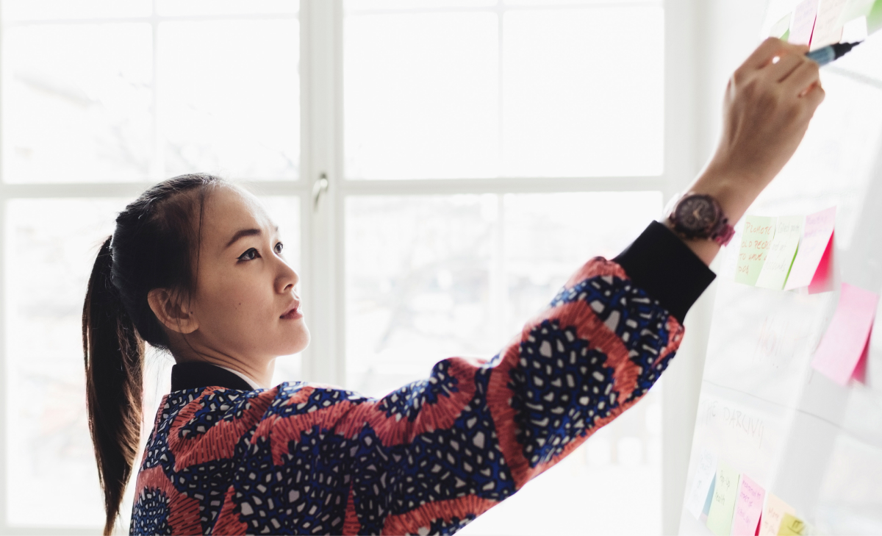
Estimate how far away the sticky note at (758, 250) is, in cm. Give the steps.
Endpoints: (762, 216), (749, 285)
Physical size ≈ 10.2 cm
Apparent size = √((762 − 749)² + (285 − 216)²) = 70 px
Focal length ≈ 610 px
Depth = focal length × physical size / apparent size = 610 × 10.2 / 70 = 88.9 cm
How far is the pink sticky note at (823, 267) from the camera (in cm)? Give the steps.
Endpoints: (834, 234), (808, 292)
Physical size ≈ 7.3 cm
Apparent size = √((834 − 808)² + (292 − 234)²) = 64 px
Depth = focal length × physical size / apparent size = 610 × 7.3 / 64 = 69.6 cm
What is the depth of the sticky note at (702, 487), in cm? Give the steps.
Endpoints: (710, 451), (694, 516)
Physical size ≈ 10.8 cm
Apparent size = √((710 − 694)² + (516 − 451)²) = 67 px
Depth = focal length × physical size / apparent size = 610 × 10.8 / 67 = 98.3 cm
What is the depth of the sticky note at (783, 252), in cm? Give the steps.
Endpoints: (793, 215), (769, 288)
Physical size ≈ 10.1 cm
Apparent size = √((793 − 769)² + (288 − 215)²) = 77 px
Depth = focal length × physical size / apparent size = 610 × 10.1 / 77 = 80.0 cm
